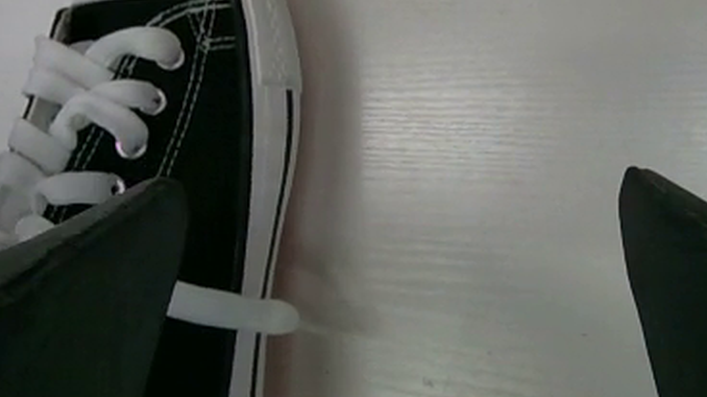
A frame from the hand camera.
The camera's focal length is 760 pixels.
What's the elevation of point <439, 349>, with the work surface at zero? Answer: 0.0 inches.
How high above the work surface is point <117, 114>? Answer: 2.6 inches.
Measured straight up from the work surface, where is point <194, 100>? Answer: 2.1 inches.
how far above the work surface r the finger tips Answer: 5.5 inches.
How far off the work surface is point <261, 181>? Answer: 1.7 inches.
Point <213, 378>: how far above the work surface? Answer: 2.0 inches.
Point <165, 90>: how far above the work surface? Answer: 2.2 inches.
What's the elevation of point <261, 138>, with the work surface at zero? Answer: 1.7 inches.
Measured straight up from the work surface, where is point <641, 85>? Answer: 0.0 inches.
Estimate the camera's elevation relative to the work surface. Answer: 11.1 inches.
